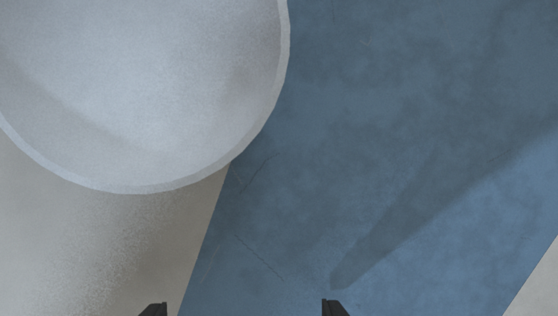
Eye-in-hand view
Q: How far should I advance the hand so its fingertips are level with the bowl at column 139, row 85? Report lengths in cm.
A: Roughly 0.5 cm.
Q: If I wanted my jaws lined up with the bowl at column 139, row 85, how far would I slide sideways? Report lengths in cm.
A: For the bowl at column 139, row 85: 3.9 cm to the left.
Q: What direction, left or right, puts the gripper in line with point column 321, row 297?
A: right
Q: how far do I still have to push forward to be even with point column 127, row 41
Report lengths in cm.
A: Point column 127, row 41: 0.5 cm.
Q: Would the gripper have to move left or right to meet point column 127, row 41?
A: left
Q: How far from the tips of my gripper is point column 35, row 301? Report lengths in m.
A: It measures 0.087 m.
